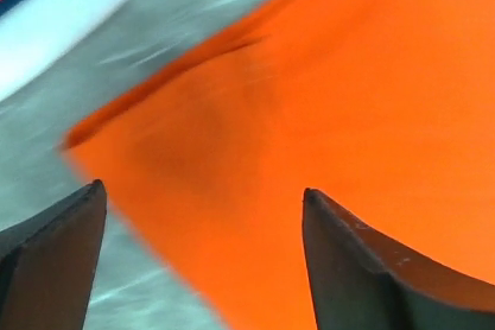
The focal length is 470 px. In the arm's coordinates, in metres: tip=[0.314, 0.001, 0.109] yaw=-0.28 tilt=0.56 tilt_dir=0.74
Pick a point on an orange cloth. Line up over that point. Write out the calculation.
Orange cloth: pixel (419, 82)
Going straight down, the gripper lands at: (149, 101)
Error right in the picture ~ 0.159 m
Error up in the picture ~ -0.001 m
Picture right, in the arm's axes = (cos(yaw), sin(yaw)) = (cos(-0.28), sin(-0.28)) = (0.961, -0.276)
Picture up, in the arm's axes = (-sin(yaw), cos(yaw)) = (0.276, 0.961)
Move = error right * picture right + error up * picture up = 0.159 * (0.961, -0.276) + (-0.001) * (0.276, 0.961) = (0.153, -0.045) m
Target = tip + move = (0.314, 0.001) + (0.153, -0.045) = (0.467, -0.044) m
Length of the move = sqrt(0.153**2 + (-0.045)**2) = 0.159 m
Lined up before moving (within 0.02 m)? 0.159 >= 0.02, so no
